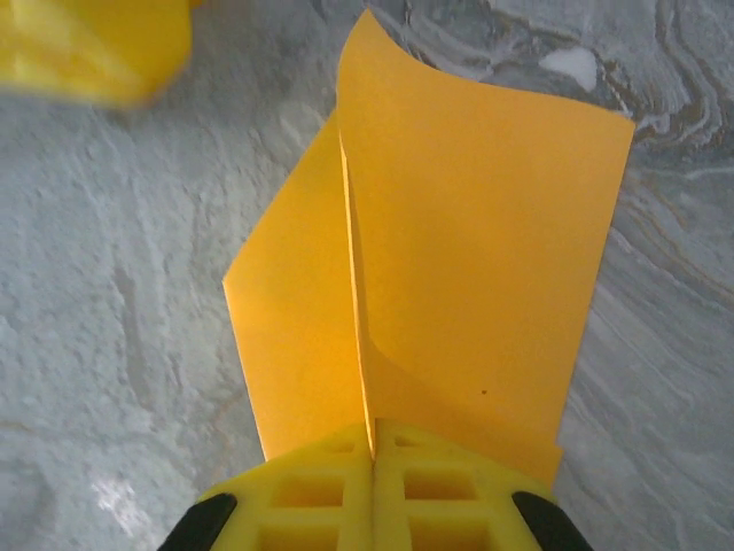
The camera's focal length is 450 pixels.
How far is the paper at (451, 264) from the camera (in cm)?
13.0
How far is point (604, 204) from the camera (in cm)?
13.1
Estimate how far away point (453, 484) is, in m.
0.071
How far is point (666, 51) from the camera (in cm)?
15.8
